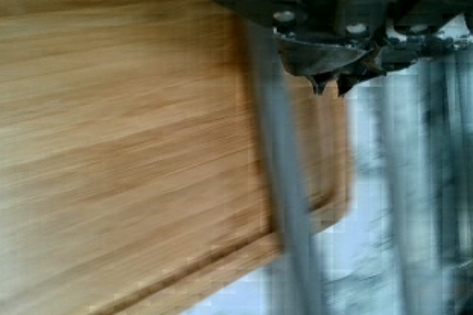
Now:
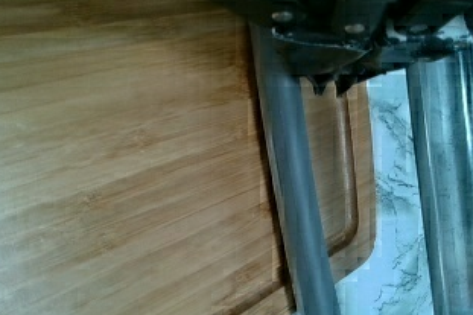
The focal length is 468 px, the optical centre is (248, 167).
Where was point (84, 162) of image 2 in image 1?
[105, 118]
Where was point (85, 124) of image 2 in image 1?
[106, 87]
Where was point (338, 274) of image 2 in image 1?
[316, 229]
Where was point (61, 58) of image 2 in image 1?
[88, 32]
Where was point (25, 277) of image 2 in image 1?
[58, 208]
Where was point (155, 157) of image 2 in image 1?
[162, 118]
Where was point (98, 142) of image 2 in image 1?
[116, 102]
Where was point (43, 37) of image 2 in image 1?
[74, 15]
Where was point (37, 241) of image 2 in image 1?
[68, 179]
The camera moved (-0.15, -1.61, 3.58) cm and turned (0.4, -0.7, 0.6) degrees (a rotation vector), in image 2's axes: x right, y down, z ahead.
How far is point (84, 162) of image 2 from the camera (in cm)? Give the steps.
Same point in image 1: (105, 118)
Lens distortion: small
Without the rotation = (105, 118) rotated by (-0.4, 0.7, -0.6) degrees = (111, 123)
Parallax in y = 123 - 162 = -39 px
Pixels from centre = 123 - 167 = -44 px
Depth = (focal length * move down - pixels from centre * move ahead) / parallax = (468 * (-1.61) - (-44) * 3.58) / (-39) = (-753.48 - (-157.52)) / (-39) = -595.96 / (-39) = 15.3 cm
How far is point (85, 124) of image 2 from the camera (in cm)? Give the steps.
Same point in image 1: (106, 87)
Lens distortion: small
Without the rotation = (106, 87) rotated by (-0.4, 0.7, -0.6) degrees = (112, 92)
Parallax in y = 92 - 124 = -32 px
Pixels from centre = 92 - 167 = -75 px
Depth = (focal length * move down - pixels from centre * move ahead) / parallax = (468 * (-1.61) - (-75) * 3.58) / (-32) = (-753.48 - (-268.5)) / (-32) = -484.98 / (-32) = 15.2 cm
